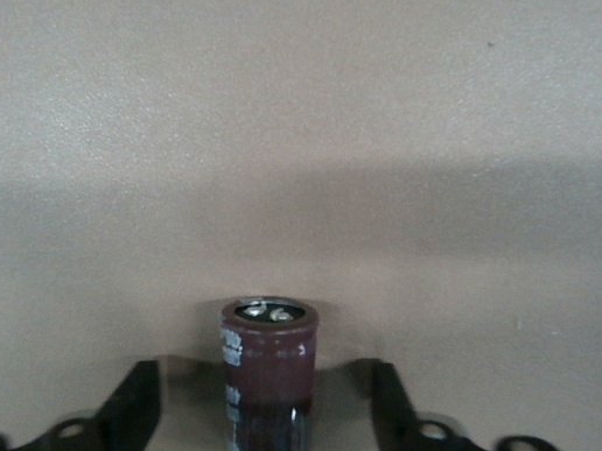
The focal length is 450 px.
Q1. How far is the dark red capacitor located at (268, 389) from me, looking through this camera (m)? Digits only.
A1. 0.123

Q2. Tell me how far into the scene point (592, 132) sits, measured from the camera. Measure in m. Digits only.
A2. 0.142

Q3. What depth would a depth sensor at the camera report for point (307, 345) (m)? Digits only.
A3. 0.127

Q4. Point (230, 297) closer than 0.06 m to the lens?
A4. nope

